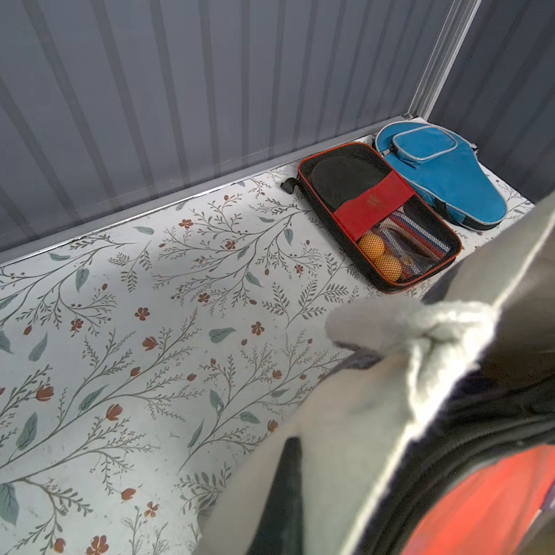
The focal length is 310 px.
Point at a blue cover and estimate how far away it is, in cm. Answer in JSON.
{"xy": [427, 153], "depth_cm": 58.8}
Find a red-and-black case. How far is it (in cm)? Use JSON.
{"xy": [359, 151], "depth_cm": 56.8}
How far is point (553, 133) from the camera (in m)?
0.592
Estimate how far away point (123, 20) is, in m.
0.328
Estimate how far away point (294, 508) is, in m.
0.067
